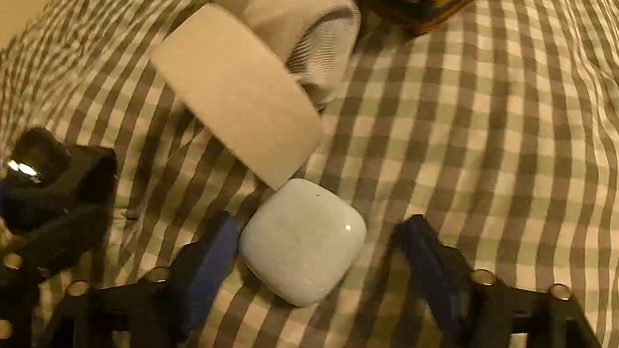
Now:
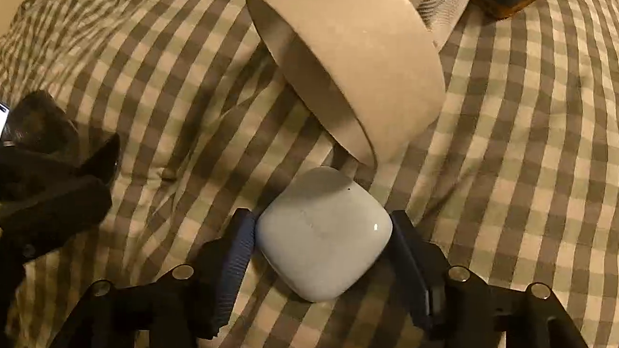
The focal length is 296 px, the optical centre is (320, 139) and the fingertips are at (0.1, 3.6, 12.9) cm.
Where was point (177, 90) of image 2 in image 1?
[127, 141]
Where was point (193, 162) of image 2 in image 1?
[147, 203]
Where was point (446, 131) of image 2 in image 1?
[356, 156]
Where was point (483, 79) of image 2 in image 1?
[395, 100]
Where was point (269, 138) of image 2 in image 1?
[205, 178]
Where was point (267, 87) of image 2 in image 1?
[200, 133]
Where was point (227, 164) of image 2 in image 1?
[173, 203]
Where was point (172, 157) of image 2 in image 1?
[131, 199]
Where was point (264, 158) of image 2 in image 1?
[203, 195]
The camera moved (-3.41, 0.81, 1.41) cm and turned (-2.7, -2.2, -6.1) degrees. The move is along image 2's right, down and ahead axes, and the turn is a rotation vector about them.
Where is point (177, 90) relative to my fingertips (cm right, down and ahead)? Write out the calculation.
Same point in image 1: (127, 141)
Lens distortion: too large to triangulate
Depth ≈ 14.2 cm
Right of the camera ≈ -7.6 cm
Down from the camera ≈ -2.6 cm
From the fingertips = (right, down, depth) - fingertips = (-7.6, -2.6, 14.2) - (0.1, 3.6, 12.9) = (-7.7, -6.2, 1.3) cm
If I closed now, would that point be between the fingertips? no
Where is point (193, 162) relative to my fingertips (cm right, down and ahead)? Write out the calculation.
Same point in image 1: (147, 203)
Lens distortion: too large to triangulate
Depth ≈ 13.7 cm
Right of the camera ≈ -6.3 cm
Down from the camera ≈ 1.2 cm
From the fingertips = (right, down, depth) - fingertips = (-6.3, 1.2, 13.7) - (0.1, 3.6, 12.9) = (-6.4, -2.4, 0.8) cm
If I closed now, would that point be between the fingertips? no
